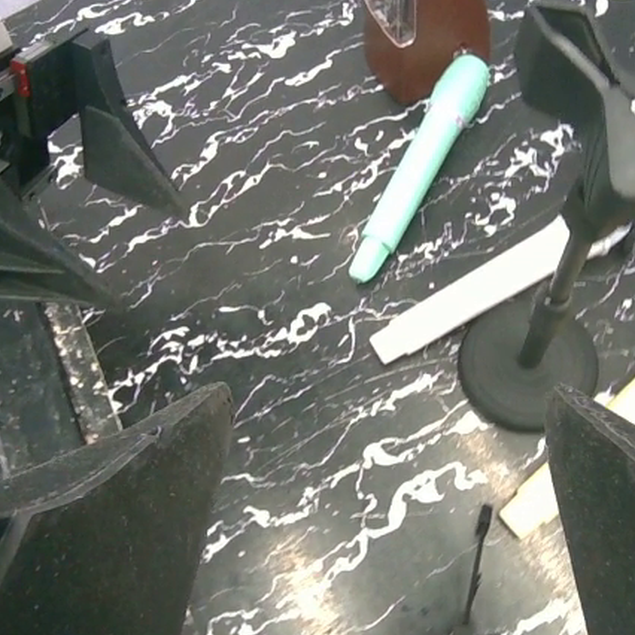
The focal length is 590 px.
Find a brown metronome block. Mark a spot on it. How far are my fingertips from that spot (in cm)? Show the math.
Where the fingertips would meet: pixel (385, 398), depth ≈ 14.9 cm
Brown metronome block: pixel (425, 5), depth ≈ 49.2 cm
Ahead = object depth - fingertip depth = 49.2 - 14.9 = 34.3 cm
Right of the fingertips ≈ 3.1 cm
Down from the fingertips ≈ -28.7 cm
Straight-line distance = √(ahead² + right² + down²) = √(34.3² + 3.1² + (-28.7)²) = 44.8 cm
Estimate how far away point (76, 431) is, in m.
0.50
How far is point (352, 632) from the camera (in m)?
0.42
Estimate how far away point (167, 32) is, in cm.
64.2
